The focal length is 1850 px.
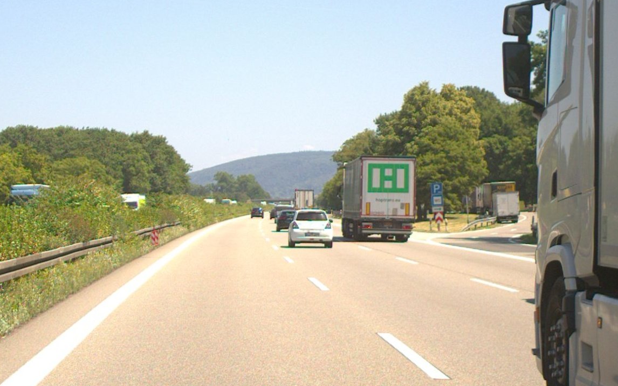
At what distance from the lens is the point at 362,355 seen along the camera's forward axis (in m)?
18.9

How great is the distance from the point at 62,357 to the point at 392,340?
443 centimetres

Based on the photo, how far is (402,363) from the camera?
18.2 metres

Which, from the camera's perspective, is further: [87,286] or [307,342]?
[87,286]

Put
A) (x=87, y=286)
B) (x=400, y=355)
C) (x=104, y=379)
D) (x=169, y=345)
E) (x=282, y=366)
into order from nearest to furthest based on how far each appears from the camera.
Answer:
(x=104, y=379), (x=282, y=366), (x=400, y=355), (x=169, y=345), (x=87, y=286)

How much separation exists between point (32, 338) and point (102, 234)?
69.2 feet

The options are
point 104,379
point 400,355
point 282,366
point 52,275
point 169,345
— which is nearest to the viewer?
point 104,379

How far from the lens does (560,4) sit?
12.5 metres

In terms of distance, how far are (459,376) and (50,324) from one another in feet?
26.3

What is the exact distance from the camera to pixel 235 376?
16552mm

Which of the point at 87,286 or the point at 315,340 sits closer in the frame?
the point at 315,340

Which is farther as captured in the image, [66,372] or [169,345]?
[169,345]

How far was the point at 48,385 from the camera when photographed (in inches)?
607

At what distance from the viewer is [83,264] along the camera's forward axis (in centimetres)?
3446

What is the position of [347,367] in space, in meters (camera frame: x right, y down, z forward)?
(0.36, 1.63, 17.43)

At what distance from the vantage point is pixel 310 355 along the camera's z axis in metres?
18.9

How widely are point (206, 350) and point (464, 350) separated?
2.79 meters

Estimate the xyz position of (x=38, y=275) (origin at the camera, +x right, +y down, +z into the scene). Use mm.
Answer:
(-4305, 1299, 29247)

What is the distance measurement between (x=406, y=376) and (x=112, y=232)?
102 feet

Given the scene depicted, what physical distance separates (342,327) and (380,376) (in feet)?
21.8

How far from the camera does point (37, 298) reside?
2589 cm

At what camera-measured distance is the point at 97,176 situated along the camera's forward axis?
2163 inches

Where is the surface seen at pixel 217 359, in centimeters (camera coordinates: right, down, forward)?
(-91, 165, 1834)
